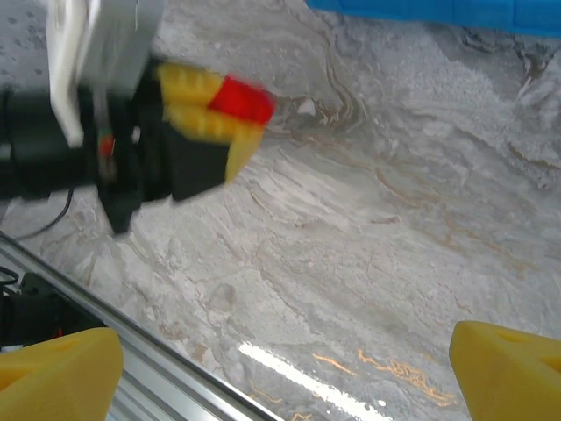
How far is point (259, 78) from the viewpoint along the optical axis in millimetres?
405

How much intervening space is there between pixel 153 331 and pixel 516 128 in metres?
0.410

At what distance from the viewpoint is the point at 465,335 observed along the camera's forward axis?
0.087m

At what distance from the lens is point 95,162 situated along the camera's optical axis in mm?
159

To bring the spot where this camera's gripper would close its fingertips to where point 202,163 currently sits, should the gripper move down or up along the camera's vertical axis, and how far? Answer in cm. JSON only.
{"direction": "up", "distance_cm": 6.2}

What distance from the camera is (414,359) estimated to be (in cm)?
26.6

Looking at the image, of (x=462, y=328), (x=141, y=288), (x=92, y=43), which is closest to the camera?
(x=462, y=328)

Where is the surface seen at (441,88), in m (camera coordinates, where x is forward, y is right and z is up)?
(0.304, 0.143, 0.110)

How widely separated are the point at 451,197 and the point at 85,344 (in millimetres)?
277

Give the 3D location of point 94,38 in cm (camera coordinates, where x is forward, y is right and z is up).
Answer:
(12.7, -7.1, 6.5)

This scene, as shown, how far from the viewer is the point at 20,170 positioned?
16.4cm

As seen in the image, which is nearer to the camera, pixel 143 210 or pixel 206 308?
pixel 206 308

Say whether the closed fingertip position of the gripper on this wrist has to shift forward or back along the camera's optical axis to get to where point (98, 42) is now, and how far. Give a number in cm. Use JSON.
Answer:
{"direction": "forward", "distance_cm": 3.6}

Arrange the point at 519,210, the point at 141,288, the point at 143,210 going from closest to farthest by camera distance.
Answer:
1. the point at 519,210
2. the point at 141,288
3. the point at 143,210

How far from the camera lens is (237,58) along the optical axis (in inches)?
16.89

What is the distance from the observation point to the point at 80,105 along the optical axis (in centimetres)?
15.5

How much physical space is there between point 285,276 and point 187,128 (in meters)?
0.194

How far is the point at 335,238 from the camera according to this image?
0.318 m

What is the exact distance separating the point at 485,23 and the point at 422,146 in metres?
0.106

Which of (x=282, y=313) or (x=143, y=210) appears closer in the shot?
(x=282, y=313)

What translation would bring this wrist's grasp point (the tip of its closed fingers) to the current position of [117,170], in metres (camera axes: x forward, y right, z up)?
(0.074, -0.082, 0.055)

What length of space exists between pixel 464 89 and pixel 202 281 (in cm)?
31.7

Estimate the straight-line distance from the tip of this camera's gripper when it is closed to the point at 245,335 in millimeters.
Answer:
261

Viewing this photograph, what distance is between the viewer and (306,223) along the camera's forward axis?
334 mm

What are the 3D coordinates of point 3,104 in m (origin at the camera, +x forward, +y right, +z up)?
(0.163, -0.134, 0.051)

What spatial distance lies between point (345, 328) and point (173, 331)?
19.8cm

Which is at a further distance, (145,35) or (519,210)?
(519,210)
